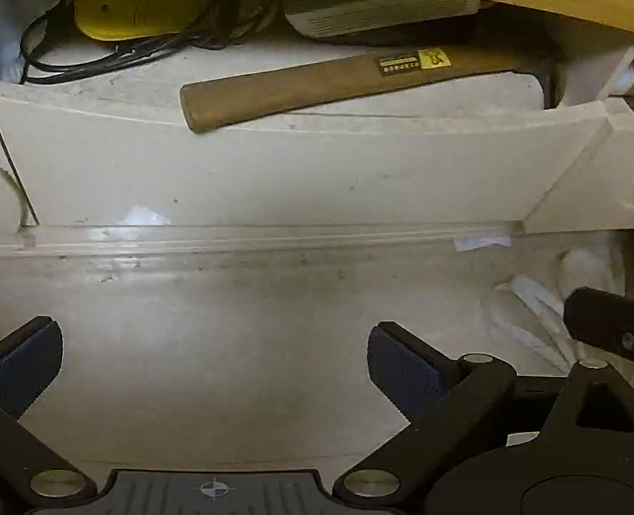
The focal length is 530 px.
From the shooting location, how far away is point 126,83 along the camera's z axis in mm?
331

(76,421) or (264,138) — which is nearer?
(264,138)

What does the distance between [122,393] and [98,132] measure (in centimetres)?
23.3

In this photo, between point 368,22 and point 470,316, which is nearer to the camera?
point 368,22

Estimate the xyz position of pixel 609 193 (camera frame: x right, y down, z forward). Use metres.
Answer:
(0.285, -0.053, 0.455)

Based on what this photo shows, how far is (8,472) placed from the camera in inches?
2.29

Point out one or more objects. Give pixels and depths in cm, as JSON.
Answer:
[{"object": "cream drawer", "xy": [289, 166], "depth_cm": 37.2}, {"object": "white flat box", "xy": [375, 12], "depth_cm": 35.8}, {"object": "wooden-handled hammer", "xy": [332, 83], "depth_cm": 33.7}]

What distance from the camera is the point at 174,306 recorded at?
471 millimetres

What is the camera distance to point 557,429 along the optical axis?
3.00 inches

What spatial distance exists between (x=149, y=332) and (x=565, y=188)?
396 millimetres

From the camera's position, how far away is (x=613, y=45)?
34.1cm

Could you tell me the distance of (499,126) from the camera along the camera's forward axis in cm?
37.3

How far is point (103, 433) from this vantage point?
0.411 meters

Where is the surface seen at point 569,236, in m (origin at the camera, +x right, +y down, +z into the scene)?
(0.303, -0.018, 0.584)

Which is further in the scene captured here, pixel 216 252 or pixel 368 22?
pixel 216 252

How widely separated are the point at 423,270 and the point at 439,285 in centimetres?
2.2

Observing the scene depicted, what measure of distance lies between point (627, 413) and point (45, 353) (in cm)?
13.1

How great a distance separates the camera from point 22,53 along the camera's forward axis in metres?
0.299
